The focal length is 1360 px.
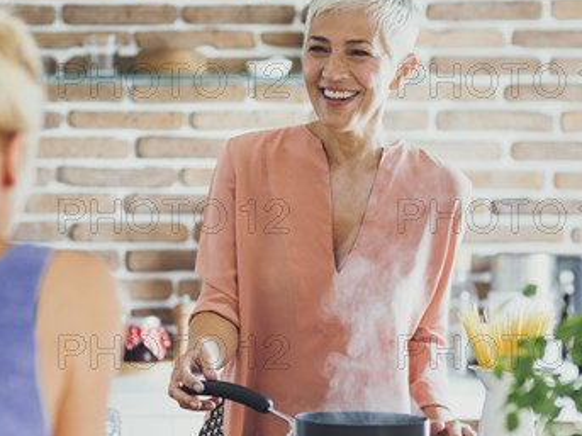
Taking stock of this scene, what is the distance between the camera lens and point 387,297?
247cm

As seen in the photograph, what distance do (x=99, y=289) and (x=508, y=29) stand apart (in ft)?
9.56

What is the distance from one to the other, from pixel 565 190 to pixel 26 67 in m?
2.96

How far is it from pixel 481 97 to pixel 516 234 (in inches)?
15.8

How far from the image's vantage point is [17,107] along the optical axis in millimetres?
1105

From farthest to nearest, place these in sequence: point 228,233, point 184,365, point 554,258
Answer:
1. point 554,258
2. point 228,233
3. point 184,365

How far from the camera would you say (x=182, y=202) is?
12.5 feet

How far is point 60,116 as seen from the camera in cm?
380

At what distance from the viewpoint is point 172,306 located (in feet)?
12.5

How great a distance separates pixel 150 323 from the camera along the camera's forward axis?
11.9 ft

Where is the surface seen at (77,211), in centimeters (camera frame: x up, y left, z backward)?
(2, 60, -381)

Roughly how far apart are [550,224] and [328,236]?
157 cm

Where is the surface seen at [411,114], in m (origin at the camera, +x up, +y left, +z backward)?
(0.29, -0.34, -3.88)

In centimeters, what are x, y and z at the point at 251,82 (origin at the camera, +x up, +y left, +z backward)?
(38, 11, -381)

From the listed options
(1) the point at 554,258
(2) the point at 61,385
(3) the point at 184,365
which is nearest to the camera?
(2) the point at 61,385

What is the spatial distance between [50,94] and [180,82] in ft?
1.23

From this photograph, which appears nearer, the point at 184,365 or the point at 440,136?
the point at 184,365

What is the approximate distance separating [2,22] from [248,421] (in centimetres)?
145

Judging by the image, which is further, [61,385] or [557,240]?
[557,240]

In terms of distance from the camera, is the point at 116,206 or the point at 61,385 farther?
the point at 116,206

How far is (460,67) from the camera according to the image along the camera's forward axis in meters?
3.88

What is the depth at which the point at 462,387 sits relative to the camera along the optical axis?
135 inches

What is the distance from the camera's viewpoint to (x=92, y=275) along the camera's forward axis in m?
1.16
